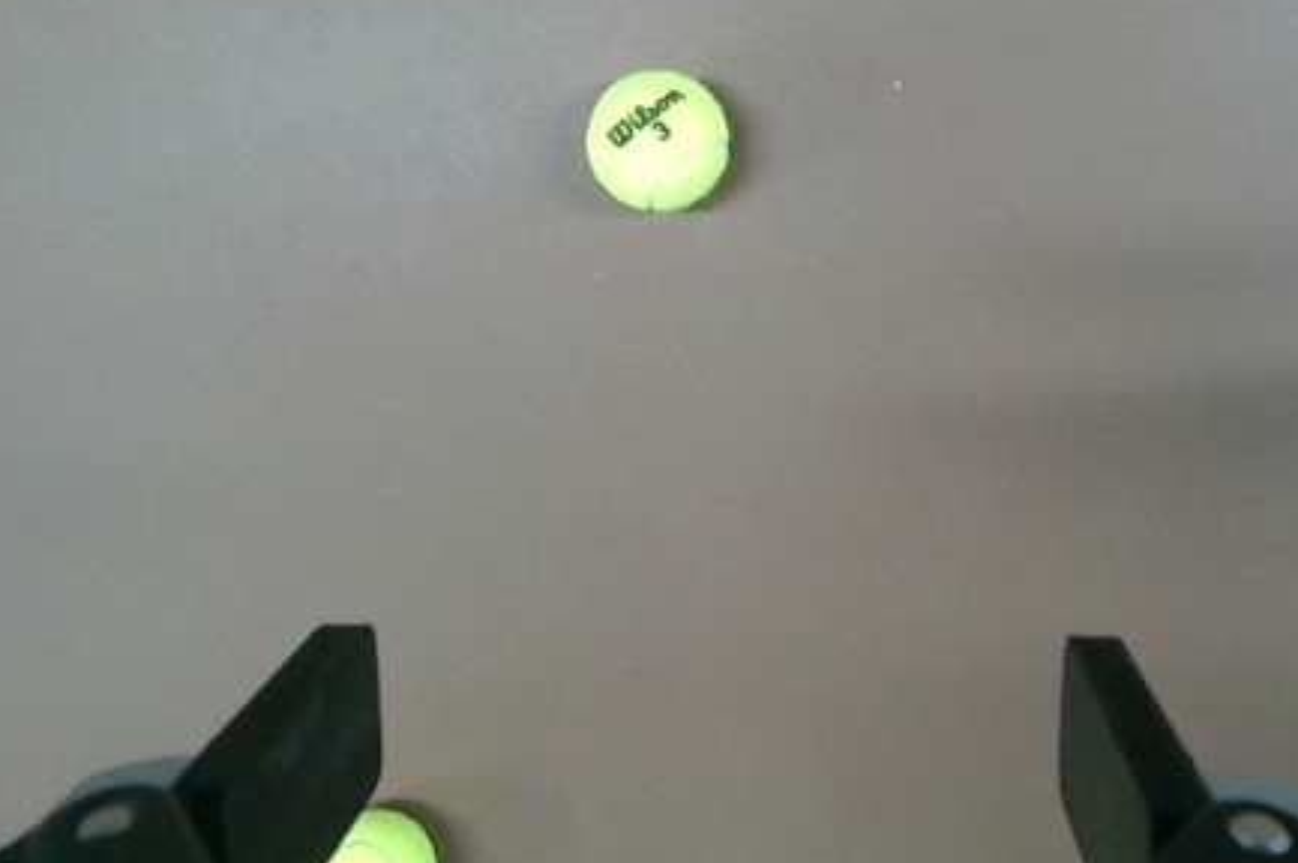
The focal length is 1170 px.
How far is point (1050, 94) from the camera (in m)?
0.60
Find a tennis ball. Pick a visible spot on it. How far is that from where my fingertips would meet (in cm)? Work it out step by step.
Where the fingertips would meet: at (721, 700), depth ≈ 16.4 cm
Tennis ball: at (654, 136), depth ≈ 54.2 cm
Ahead = object depth − fingertip depth = 54.2 − 16.4 = 37.8 cm
Right of the fingertips ≈ -5.5 cm
Down from the fingertips ≈ -12.1 cm
Total distance = √(ahead² + right² + down²) = √(37.8² + (-5.5)² + (-12.1)²) = 40.1 cm
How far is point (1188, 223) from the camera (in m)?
0.60
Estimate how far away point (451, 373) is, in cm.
61.8
